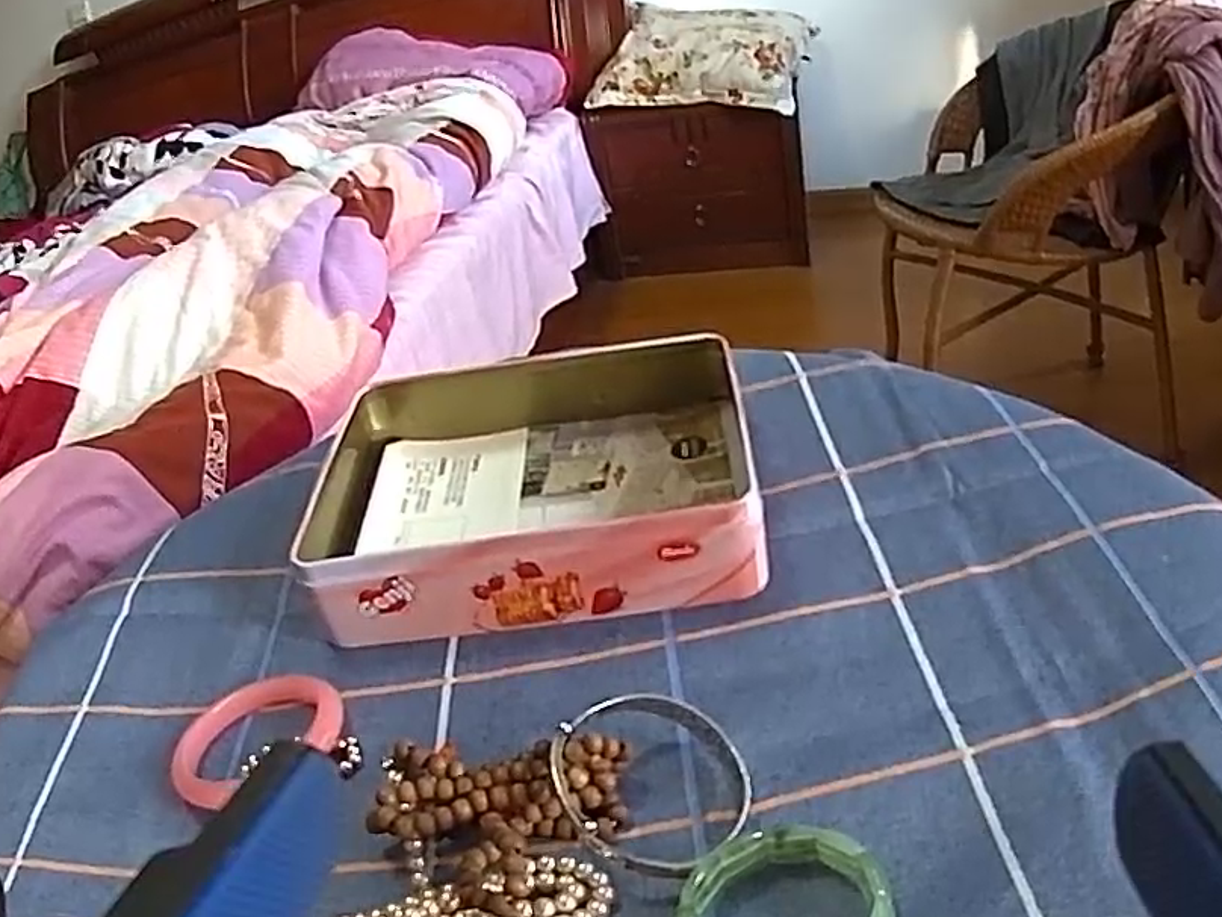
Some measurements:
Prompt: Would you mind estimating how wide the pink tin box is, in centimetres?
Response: 21.7 cm

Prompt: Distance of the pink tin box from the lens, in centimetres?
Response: 36.7 cm

